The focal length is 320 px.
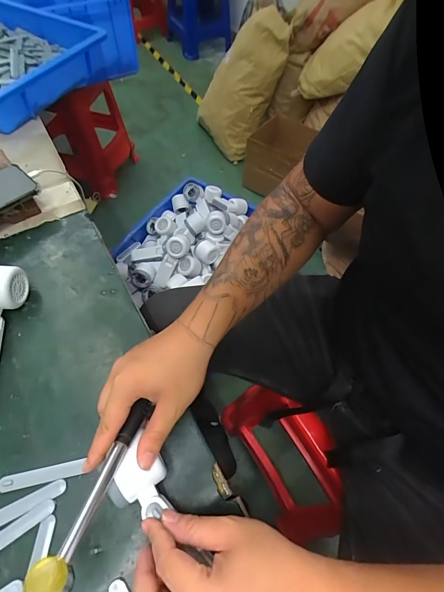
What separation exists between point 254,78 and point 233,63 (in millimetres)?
134

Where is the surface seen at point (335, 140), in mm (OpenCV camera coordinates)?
(121, -167, 332)

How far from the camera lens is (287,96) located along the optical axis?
5.521 ft

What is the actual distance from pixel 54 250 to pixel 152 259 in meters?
0.442

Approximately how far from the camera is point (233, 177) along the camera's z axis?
1757mm

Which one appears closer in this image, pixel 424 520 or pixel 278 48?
pixel 424 520

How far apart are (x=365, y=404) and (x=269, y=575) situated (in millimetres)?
231

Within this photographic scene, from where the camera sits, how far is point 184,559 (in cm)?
25.6

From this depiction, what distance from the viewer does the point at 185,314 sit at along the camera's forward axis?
0.348m

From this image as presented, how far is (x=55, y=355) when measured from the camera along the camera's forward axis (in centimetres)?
41.5

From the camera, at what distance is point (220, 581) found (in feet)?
0.784

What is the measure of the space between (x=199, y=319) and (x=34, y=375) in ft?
0.774

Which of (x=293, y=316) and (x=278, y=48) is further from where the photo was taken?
(x=278, y=48)

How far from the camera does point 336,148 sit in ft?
1.079

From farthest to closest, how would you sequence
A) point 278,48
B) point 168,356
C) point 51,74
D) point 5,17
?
point 278,48
point 5,17
point 51,74
point 168,356

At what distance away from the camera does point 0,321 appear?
0.421 m

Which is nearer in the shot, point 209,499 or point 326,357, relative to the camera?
point 209,499

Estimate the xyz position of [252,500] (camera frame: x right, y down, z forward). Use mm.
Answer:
(92, 603, 954)

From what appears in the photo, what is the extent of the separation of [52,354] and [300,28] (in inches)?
66.08

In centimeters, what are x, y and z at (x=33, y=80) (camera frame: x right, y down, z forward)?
(-36.4, -41.6, 59.6)

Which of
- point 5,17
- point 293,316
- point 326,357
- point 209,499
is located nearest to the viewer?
point 209,499

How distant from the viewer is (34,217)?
525 millimetres

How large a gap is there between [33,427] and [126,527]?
0.154m
